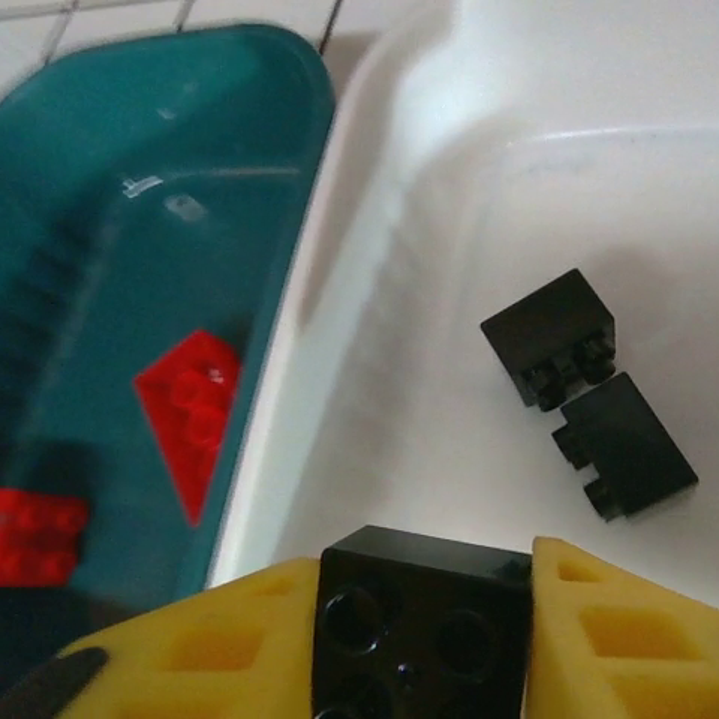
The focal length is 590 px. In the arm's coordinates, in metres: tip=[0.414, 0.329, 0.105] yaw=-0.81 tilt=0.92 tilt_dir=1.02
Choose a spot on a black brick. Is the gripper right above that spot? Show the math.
Black brick: at (420, 622)
Where the gripper would land: (417, 584)
Offset right in the picture ≈ 0.006 m
Offset up in the picture ≈ -0.006 m
Picture right, in the arm's axes = (cos(yaw), sin(yaw)) = (cos(-0.81), sin(-0.81)) = (0.689, -0.724)
Picture up, in the arm's axes = (-sin(yaw), cos(yaw)) = (0.724, 0.689)
Move = offset right × picture right + offset up × picture up = 0.006 × (0.689, -0.724) + (-0.006) × (0.724, 0.689) = (0.000, -0.008) m
Target = tip + move = (0.414, 0.329) + (0.000, -0.008) = (0.414, 0.321) m
Length of the move = √(0.000² + (-0.008)²) = 0.008 m
Lined up (within 0.02 m)? 0.008 < 0.02, so yes
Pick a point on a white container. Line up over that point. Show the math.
White container: at (674, 225)
Where the gripper would land: (417, 584)
Offset right in the picture ≈ 0.063 m
Offset up in the picture ≈ 0.111 m
Picture right, in the arm's axes = (cos(yaw), sin(yaw)) = (cos(-0.81), sin(-0.81)) = (0.689, -0.724)
Picture up, in the arm's axes = (-sin(yaw), cos(yaw)) = (0.724, 0.689)
Move = offset right × picture right + offset up × picture up = 0.063 × (0.689, -0.724) + 0.111 × (0.724, 0.689) = (0.124, 0.031) m
Target = tip + move = (0.414, 0.329) + (0.124, 0.031) = (0.538, 0.360) m
Length of the move = √(0.124² + 0.031²) = 0.128 m
Already lined up (within 0.02 m)? 0.128 ≥ 0.02, so no
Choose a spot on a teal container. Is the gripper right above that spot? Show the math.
Teal container: at (74, 300)
Where the gripper would land: (417, 584)
Offset right in the picture ≈ -0.184 m
Offset up in the picture ≈ 0.128 m
Picture right, in the arm's axes = (cos(yaw), sin(yaw)) = (cos(-0.81), sin(-0.81)) = (0.689, -0.724)
Picture up, in the arm's axes = (-sin(yaw), cos(yaw)) = (0.724, 0.689)
Move = offset right × picture right + offset up × picture up = -0.184 × (0.689, -0.724) + 0.128 × (0.724, 0.689) = (-0.034, 0.221) m
Target = tip + move = (0.414, 0.329) + (-0.034, 0.221) = (0.380, 0.550) m
Length of the move = √((-0.034)² + 0.221²) = 0.224 m
Lined up (within 0.02 m)? 0.224 ≥ 0.02, so no
